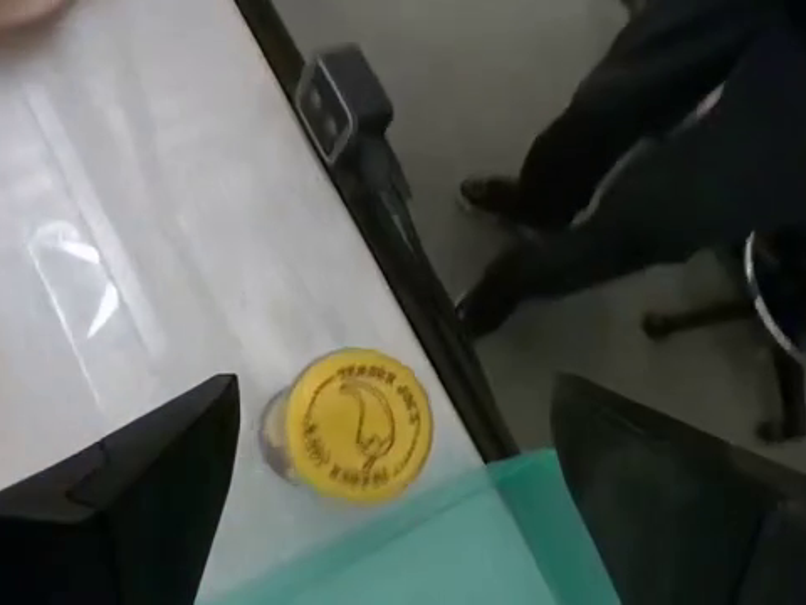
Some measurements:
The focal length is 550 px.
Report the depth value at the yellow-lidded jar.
About 16.7 cm
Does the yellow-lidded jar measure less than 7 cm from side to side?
Yes
